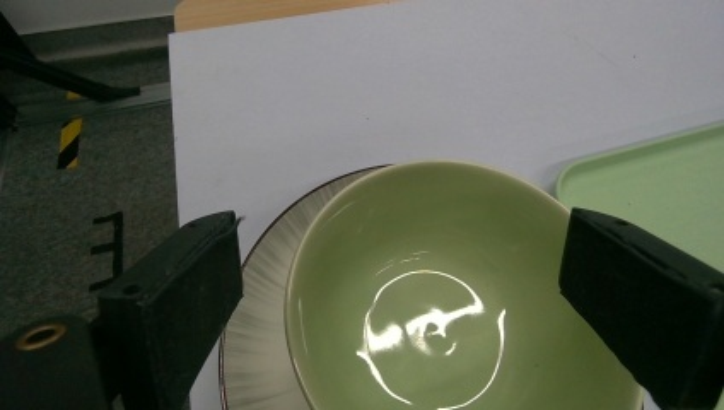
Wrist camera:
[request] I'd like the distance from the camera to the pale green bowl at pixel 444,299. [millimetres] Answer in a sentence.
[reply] The camera is separated from the pale green bowl at pixel 444,299 by 193 millimetres.
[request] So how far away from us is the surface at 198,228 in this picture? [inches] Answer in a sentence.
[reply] The range from the camera to the surface at 198,228 is 3.3 inches.
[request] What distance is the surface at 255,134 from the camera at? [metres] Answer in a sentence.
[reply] The depth of the surface at 255,134 is 0.262 metres.
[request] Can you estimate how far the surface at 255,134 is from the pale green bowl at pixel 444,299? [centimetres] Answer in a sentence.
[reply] The direct distance between the pale green bowl at pixel 444,299 and the surface at 255,134 works out to 17.0 centimetres.
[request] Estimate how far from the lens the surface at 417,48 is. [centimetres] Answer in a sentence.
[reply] The surface at 417,48 lies at roughly 32.1 centimetres from the camera.
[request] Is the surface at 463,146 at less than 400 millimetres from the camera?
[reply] yes
